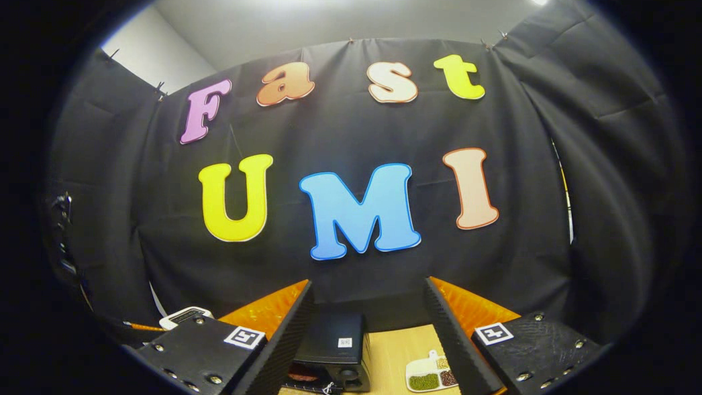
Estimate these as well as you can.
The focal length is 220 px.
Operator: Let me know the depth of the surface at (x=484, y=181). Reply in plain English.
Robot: Estimated at 62 cm.
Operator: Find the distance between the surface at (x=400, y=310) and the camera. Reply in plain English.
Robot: Maybe 60 cm.
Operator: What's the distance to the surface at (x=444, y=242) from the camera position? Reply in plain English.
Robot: Approximately 61 cm.
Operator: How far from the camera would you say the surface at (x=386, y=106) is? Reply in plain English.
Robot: About 68 cm from the camera.
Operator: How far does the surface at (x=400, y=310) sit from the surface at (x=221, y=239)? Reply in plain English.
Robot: That's roughly 65 cm.
